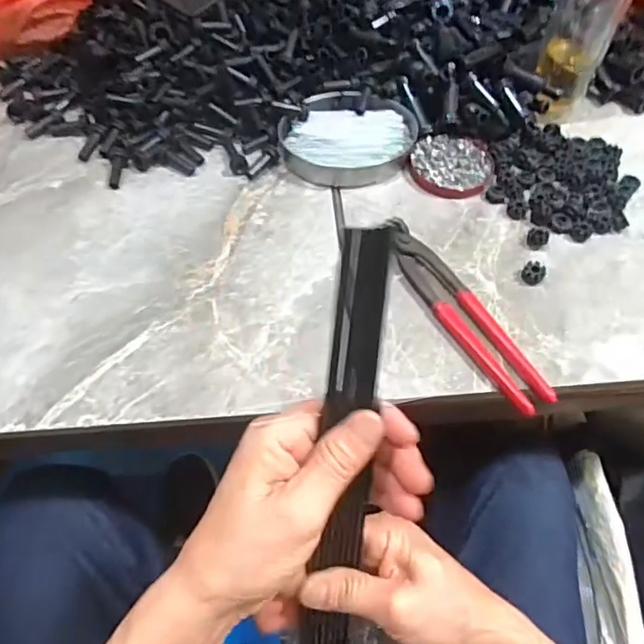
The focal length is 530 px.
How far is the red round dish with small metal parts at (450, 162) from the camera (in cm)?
52.8
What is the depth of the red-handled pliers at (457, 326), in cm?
43.3
